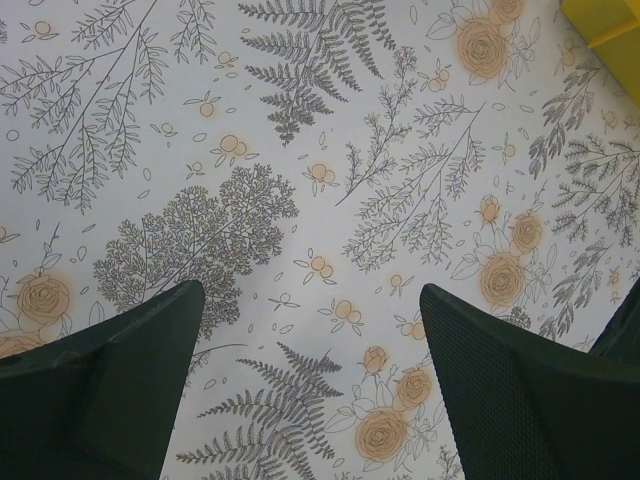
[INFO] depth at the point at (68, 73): 22.1 centimetres
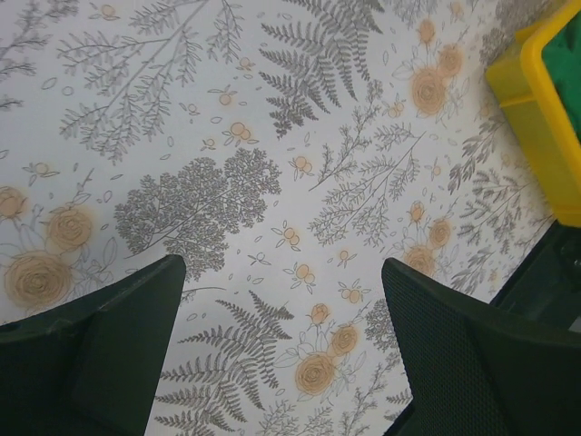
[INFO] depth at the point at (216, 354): 29.2 centimetres
